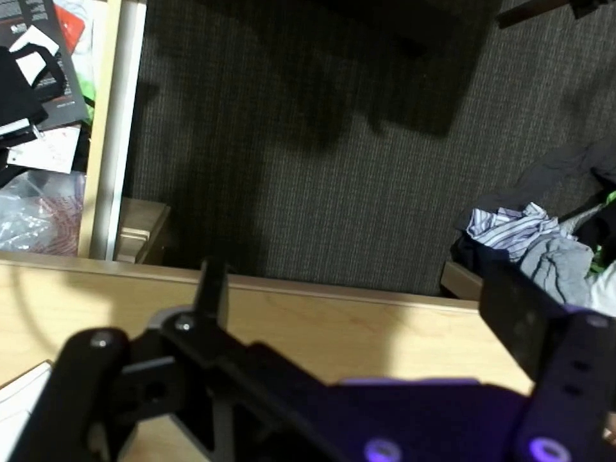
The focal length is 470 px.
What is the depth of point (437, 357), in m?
0.412
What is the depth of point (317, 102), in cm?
107.6
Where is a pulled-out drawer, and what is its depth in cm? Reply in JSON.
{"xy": [102, 128], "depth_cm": 46.0}
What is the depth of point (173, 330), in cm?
11.2
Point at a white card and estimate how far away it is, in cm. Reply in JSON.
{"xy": [48, 151], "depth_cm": 47.8}
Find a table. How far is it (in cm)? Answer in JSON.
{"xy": [299, 326], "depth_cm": 39.0}
